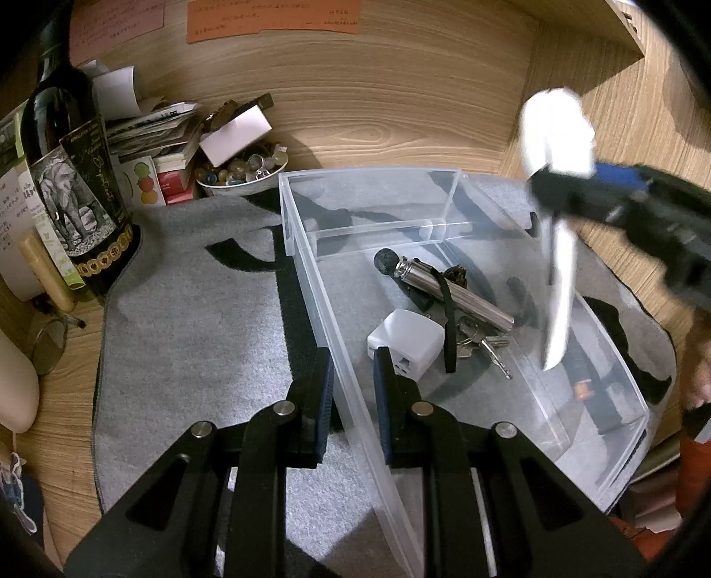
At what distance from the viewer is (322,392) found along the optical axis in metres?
0.087

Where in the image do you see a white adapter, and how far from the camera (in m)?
(407, 340), 0.155 m

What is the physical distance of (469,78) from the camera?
30.4 centimetres

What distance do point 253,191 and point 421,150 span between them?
11.08 inches

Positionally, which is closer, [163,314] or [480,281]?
[163,314]

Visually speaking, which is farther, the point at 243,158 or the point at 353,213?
the point at 243,158

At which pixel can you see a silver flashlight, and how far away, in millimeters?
(477, 305), 185 millimeters

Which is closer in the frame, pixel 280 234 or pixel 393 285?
pixel 393 285

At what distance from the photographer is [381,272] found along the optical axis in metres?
0.223

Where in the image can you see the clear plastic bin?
[311,285]

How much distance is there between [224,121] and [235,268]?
0.483ft

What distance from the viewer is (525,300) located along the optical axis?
183mm

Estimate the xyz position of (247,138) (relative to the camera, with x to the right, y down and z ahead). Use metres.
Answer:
(-0.109, -0.152, 0.232)

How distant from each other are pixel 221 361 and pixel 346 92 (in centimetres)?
33.9

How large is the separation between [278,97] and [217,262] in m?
0.221

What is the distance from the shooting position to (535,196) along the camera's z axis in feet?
0.303

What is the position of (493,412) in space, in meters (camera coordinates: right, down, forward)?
(0.094, 0.084, 0.155)

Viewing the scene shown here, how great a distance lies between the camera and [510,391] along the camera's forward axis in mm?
165

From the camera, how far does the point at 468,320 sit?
0.194 metres

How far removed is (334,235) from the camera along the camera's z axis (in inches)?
9.18
